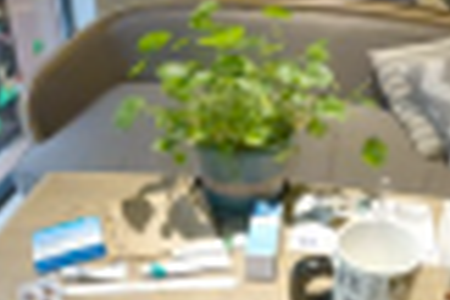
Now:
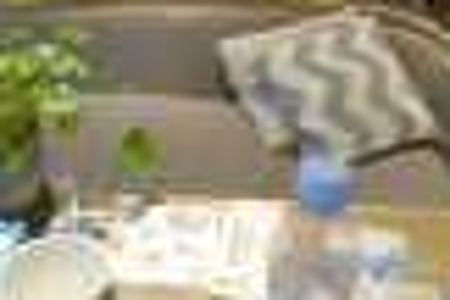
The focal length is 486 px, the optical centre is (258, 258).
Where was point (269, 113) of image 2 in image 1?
[421, 122]
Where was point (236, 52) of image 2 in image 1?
[389, 63]
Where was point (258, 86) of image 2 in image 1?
[409, 96]
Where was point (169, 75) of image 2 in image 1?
hidden
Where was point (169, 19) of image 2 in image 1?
[324, 27]
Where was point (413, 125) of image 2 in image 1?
out of view
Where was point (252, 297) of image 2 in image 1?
out of view
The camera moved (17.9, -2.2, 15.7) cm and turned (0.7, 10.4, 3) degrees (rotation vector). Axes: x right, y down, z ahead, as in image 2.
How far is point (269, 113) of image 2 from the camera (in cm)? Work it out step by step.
Match in image 1: (421, 122)
Lens distortion: too large to triangulate
Depth ≈ 126.0 cm
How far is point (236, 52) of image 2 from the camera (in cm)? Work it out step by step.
Match in image 1: (389, 63)
Lens distortion: too large to triangulate
Depth ≈ 130.0 cm
